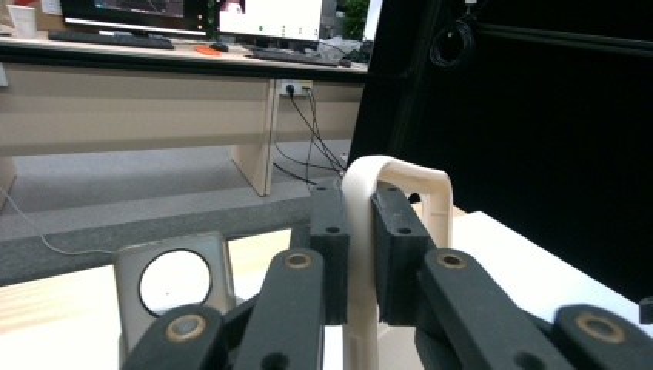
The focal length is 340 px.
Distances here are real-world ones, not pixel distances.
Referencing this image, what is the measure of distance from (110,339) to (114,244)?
4.226 feet

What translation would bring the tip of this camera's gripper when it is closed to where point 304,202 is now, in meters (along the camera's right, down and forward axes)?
(-0.137, 0.092, 1.823)

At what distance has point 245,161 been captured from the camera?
202.3 centimetres

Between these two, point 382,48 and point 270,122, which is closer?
point 382,48

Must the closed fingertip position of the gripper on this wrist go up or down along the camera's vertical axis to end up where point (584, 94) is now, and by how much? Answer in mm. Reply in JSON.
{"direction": "up", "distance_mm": 276}

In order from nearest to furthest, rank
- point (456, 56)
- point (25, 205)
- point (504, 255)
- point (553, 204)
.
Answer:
point (504, 255)
point (553, 204)
point (456, 56)
point (25, 205)

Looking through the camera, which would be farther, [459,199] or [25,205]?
[25,205]

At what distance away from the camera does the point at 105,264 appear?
4.298ft

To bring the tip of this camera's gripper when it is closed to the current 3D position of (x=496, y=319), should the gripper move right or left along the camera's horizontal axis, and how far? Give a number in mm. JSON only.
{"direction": "right", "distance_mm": 18}

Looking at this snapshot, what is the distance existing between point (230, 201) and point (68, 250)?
73.5 cm

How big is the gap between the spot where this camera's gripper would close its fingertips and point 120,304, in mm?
201

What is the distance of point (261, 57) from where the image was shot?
1588 mm

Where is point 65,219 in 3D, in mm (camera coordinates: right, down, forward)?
(-1185, 155, 1506)

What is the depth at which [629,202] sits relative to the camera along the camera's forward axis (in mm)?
912

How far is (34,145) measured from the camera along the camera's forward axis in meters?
1.323

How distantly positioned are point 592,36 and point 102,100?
5.612 feet

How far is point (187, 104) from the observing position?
1491 millimetres

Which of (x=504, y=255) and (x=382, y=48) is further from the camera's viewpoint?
(x=382, y=48)

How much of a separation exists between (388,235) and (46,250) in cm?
171.4

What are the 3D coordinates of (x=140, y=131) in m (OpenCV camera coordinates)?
(-0.817, -0.236, 1.466)

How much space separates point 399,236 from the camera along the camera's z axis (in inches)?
3.03

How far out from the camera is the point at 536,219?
3.666 ft

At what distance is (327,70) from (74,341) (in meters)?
1.182

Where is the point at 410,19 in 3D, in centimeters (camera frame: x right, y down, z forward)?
(33.6, -66.3, 132.9)

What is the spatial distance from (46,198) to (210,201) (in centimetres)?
76.8

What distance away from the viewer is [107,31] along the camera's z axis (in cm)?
150.4

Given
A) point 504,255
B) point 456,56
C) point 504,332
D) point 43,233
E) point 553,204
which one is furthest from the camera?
point 43,233
